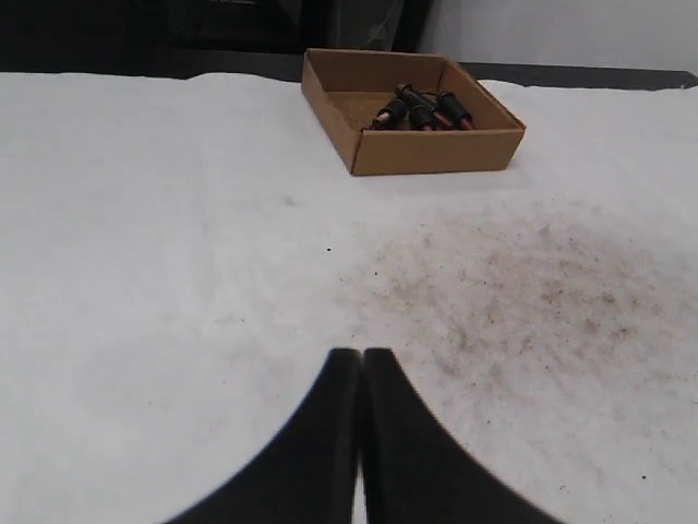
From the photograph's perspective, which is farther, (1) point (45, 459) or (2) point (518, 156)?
(2) point (518, 156)

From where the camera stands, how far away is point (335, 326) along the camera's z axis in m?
0.302

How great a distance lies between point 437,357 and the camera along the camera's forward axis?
0.300 m

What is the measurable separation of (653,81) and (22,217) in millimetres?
788

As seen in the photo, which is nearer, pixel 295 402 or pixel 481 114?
pixel 295 402

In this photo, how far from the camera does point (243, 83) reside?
51.0 cm

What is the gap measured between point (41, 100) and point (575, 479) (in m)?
0.441

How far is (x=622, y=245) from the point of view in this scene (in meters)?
0.425

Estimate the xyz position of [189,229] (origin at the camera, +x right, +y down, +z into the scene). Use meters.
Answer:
(-0.101, -0.005, 0.340)

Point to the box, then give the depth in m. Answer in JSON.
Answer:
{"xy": [434, 152], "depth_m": 0.437}

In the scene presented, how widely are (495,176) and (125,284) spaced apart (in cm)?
31.5

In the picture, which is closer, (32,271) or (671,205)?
(32,271)

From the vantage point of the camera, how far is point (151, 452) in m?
0.229

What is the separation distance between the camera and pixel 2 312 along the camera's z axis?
26.8 centimetres

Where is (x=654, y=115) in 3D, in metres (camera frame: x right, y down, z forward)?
(0.369, -0.149, 0.657)

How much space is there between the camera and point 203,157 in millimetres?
404

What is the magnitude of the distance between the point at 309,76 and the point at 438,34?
1.018m

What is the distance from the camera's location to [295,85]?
52.8cm
